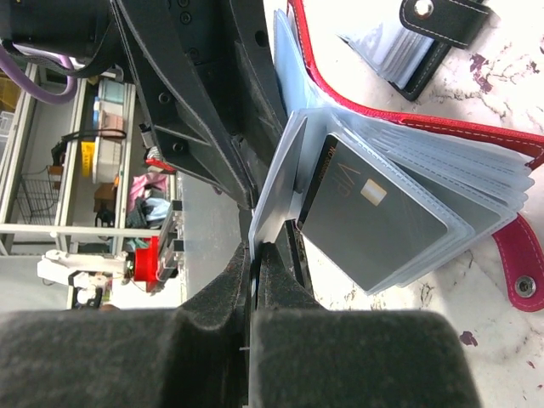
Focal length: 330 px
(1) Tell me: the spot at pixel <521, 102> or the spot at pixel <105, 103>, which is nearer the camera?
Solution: the spot at pixel <521, 102>
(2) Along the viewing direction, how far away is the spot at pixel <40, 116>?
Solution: about 2184 mm
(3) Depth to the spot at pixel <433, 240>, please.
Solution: about 118 mm
